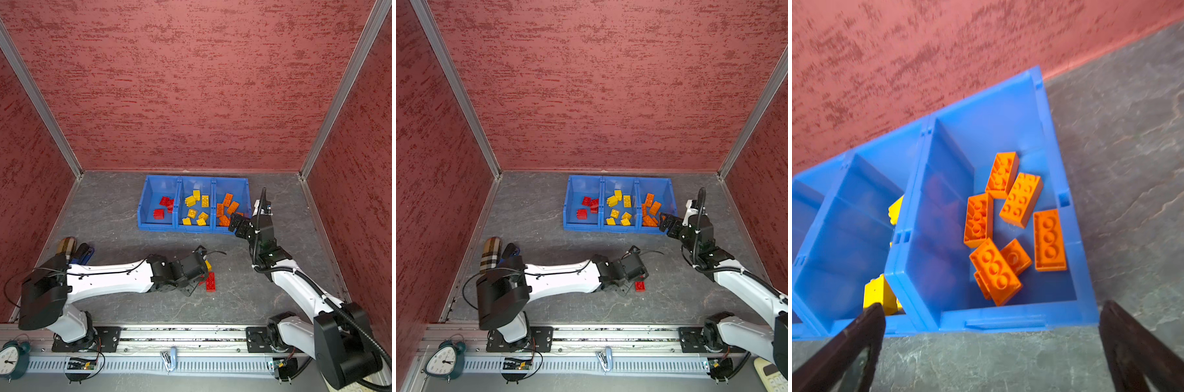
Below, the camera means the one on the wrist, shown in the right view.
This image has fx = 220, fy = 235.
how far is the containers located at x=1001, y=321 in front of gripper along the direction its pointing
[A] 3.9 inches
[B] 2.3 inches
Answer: B
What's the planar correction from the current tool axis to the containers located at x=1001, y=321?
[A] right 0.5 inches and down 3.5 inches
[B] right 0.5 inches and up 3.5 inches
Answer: A
